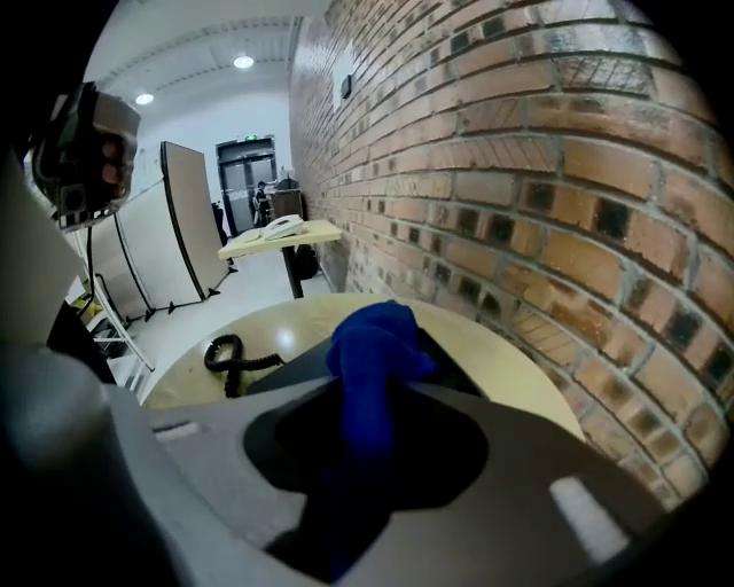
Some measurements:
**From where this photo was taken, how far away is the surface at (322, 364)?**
14.6cm

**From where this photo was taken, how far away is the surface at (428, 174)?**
32.5cm

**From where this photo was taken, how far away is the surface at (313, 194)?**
164.9cm

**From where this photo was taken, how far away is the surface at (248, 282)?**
201.6cm

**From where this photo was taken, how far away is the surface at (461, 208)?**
28.0cm

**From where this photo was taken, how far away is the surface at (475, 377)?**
19.7cm

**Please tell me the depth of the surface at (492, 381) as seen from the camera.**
18.8cm

